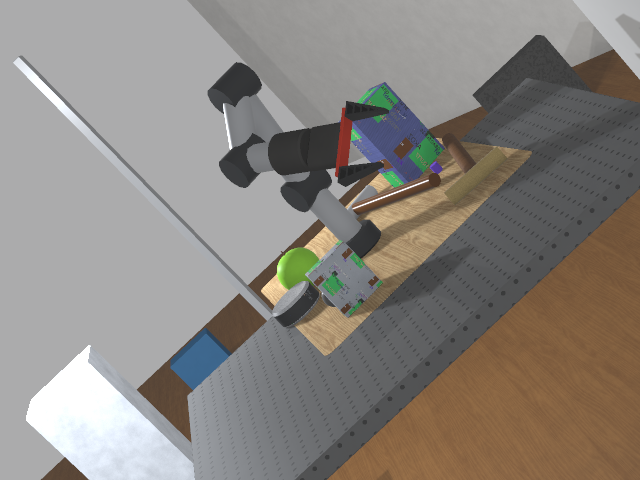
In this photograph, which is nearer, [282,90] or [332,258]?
[332,258]

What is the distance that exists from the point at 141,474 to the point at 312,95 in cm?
385.0

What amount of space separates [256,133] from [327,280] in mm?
282

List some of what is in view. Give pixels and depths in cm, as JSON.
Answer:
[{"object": "can", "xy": [295, 304], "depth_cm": 222.5}, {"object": "box", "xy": [344, 278], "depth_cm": 204.2}]

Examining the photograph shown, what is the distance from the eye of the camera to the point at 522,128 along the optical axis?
2151 millimetres

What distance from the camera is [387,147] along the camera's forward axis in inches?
93.34

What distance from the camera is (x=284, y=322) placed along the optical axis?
2.245 meters

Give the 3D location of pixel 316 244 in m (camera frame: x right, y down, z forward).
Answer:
(-0.007, 0.009, 2.572)

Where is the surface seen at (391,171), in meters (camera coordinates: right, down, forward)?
(0.129, -0.124, 2.396)

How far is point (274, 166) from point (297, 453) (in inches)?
20.02

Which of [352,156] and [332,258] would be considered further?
[352,156]

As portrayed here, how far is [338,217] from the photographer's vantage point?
2250 millimetres

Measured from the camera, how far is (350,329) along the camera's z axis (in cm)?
199.7

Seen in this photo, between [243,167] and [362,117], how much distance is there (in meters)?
0.215

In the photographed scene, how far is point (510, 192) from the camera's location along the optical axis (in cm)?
194.2

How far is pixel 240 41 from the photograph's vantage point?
7.085 m

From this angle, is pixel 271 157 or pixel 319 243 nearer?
pixel 271 157

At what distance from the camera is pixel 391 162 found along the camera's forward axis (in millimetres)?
2372
